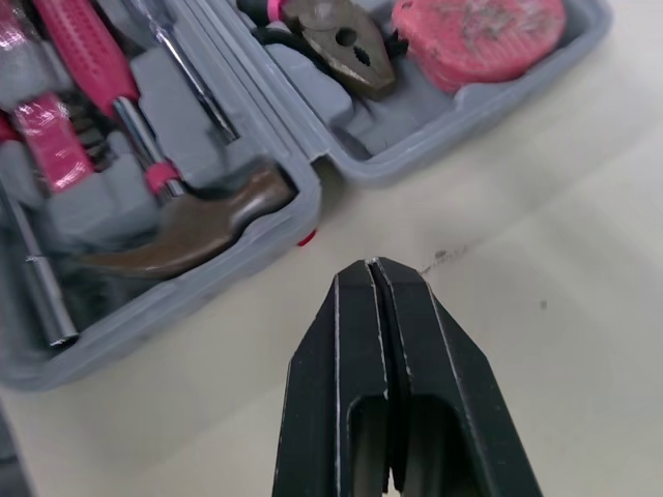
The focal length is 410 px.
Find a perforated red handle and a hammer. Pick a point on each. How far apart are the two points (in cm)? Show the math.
Perforated red handle: pixel (97, 64), depth ≈ 16.4 cm
Hammer: pixel (199, 228), depth ≈ 13.9 cm
Gap in the image plane ≈ 8.4 cm
Depth gap = 16.4 - 13.9 = 2.5 cm
Total distance = √(gap in the image plane² + depth gap²) = √(8.4² + 2.5²) = 8.8 cm
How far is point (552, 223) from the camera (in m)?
0.150
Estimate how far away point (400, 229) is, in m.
0.155
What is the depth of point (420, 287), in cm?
7.5
